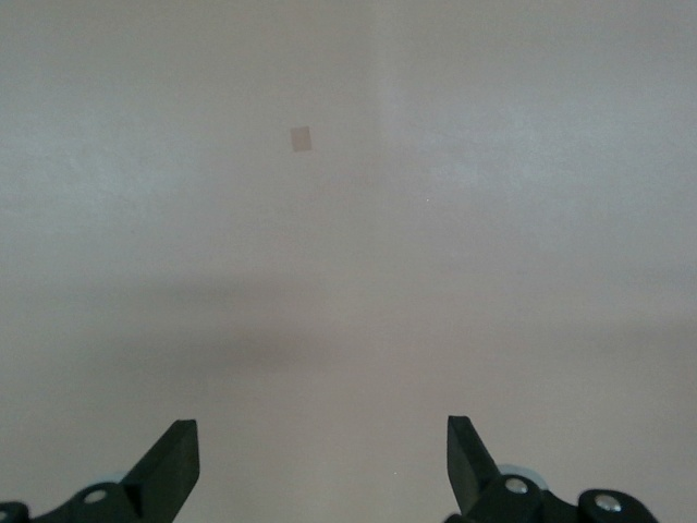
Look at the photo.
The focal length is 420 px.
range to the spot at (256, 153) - 0.54 m.
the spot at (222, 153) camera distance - 0.54 m.
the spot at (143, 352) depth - 0.58 m.
